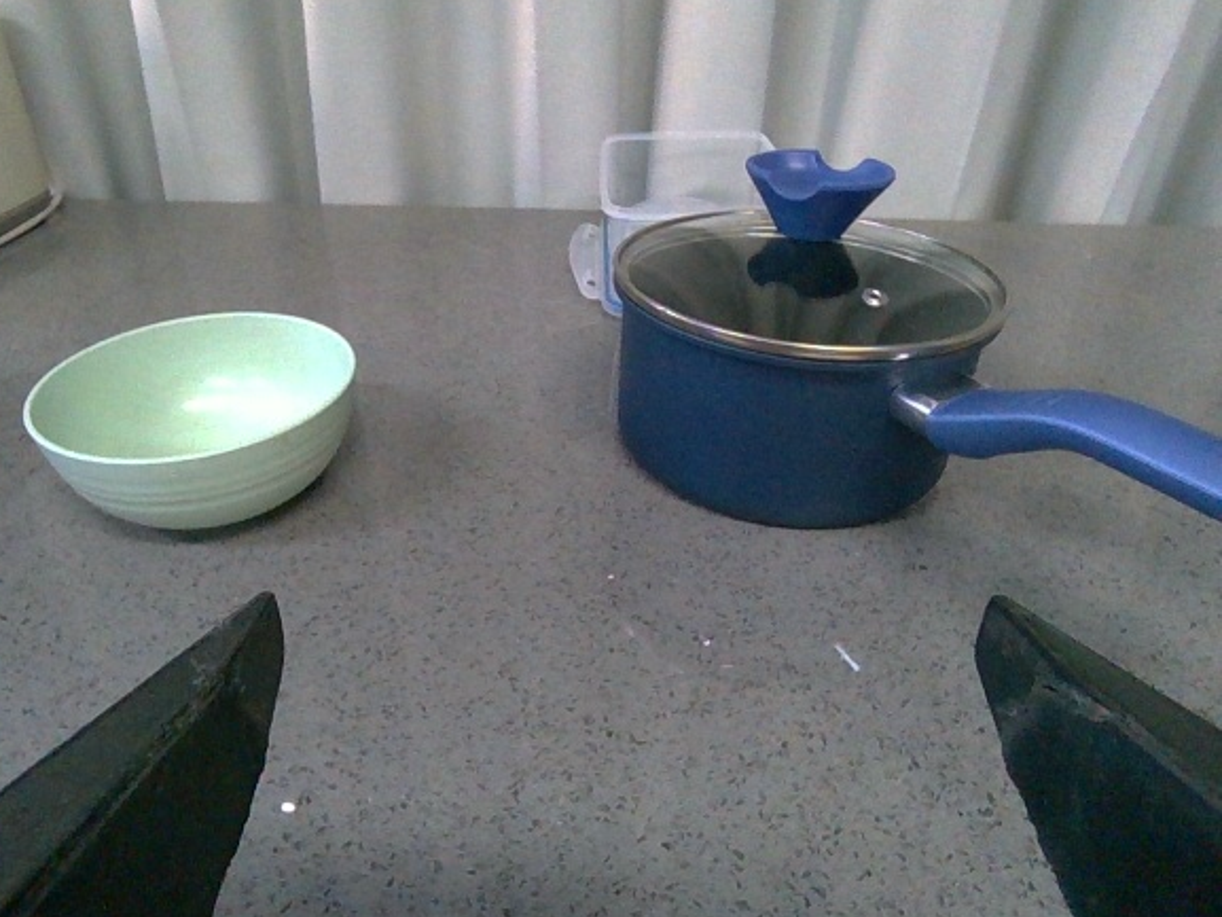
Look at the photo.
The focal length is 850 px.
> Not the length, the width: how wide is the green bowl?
0.127 metres
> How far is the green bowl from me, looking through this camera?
0.420 metres
